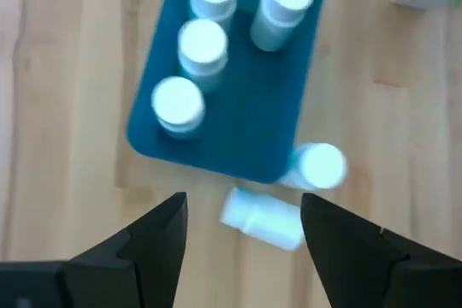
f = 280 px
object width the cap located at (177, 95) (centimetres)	3.7
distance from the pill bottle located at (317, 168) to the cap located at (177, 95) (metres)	0.119
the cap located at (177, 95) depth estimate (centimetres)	20.2
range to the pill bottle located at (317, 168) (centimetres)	21.3
